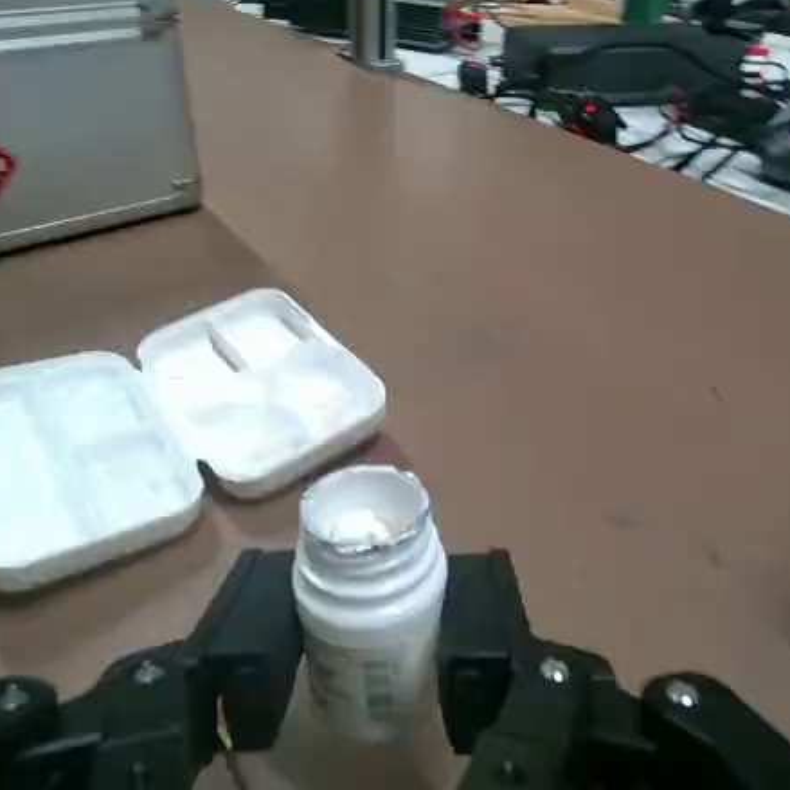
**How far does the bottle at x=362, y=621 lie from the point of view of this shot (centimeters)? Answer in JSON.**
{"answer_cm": 11.6}

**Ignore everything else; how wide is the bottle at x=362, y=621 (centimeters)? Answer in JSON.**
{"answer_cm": 2.6}

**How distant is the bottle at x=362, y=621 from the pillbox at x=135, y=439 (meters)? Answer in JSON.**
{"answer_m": 0.183}

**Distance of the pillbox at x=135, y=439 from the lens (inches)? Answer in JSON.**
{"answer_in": 10.6}

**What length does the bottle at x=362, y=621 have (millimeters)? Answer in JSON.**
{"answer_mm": 53}

